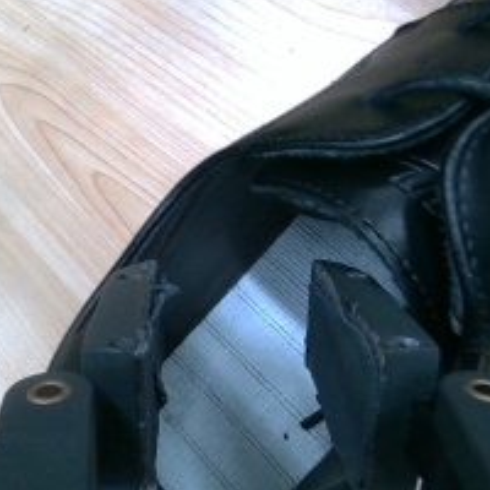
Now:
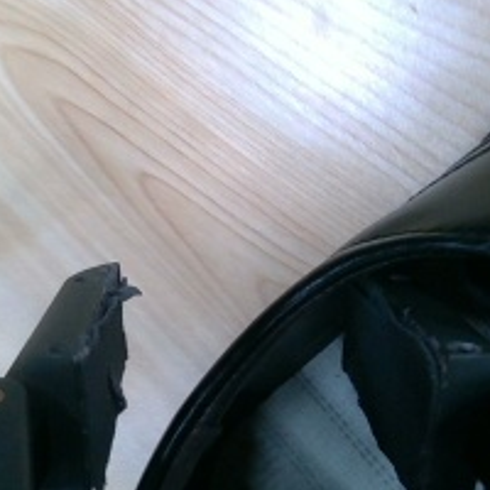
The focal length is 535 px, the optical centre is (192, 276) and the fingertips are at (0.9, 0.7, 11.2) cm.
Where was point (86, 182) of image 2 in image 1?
[54, 181]
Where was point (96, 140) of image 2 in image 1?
[64, 150]
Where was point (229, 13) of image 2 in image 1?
[164, 56]
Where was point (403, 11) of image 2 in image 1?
[284, 52]
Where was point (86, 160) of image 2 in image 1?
[56, 165]
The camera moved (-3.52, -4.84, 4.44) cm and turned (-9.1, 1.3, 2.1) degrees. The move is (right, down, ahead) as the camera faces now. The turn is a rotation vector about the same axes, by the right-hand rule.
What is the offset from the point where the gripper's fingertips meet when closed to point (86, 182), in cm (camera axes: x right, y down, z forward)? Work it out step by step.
In image 1: (54, 181)
Lens distortion: small
With the camera's turn undone = (54, 181) rotated by (9.1, -1.3, -2.1) degrees = (30, 95)
Disparity in y = 95 - 182 = -87 px
Pixels from centre = 95 - 276 = -181 px
Depth = (focal length * move down - pixels from centre * move ahead) / disparity = (535 * (-4.84) - (-181) * 4.44) / (-87) = (-2589.4 - (-803.64)) / (-87) = -1785.76 / (-87) = 20.5 cm
Right of the camera = (x - centre x) * depth / focal length = (86 - 192) * 20.5 / 535 = -4.1 cm
Down from the camera = (y - centre y) * depth / focal length = (182 - 276) * 20.5 / 535 = -3.6 cm
Offset = (right, down, depth) - fingertips = (-4.1, -3.6, 20.5) - (0.9, 0.7, 11.2) = (-5.0, -4.3, 9.3) cm
Would the fingertips close on that exact spot? no
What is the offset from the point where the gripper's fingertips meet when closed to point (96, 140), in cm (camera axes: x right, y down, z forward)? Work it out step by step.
In image 1: (64, 150)
Lens distortion: small
With the camera's turn undone = (64, 150) rotated by (9.1, -1.3, -2.1) degrees = (38, 60)
Disparity in y = 60 - 140 = -80 px
Pixels from centre = 60 - 276 = -216 px
Depth = (focal length * move down - pixels from centre * move ahead) / disparity = (535 * (-4.84) - (-216) * 4.44) / (-80) = (-2589.4 - (-959.04)) / (-80) = -1630.36 / (-80) = 20.4 cm
Right of the camera = (x - centre x) * depth / focal length = (96 - 192) * 20.4 / 535 = -3.7 cm
Down from the camera = (y - centre y) * depth / focal length = (140 - 276) * 20.4 / 535 = -5.2 cm
Offset = (right, down, depth) - fingertips = (-3.7, -5.2, 20.4) - (0.9, 0.7, 11.2) = (-4.6, -5.9, 9.2) cm
Would the fingertips close on that exact spot? no
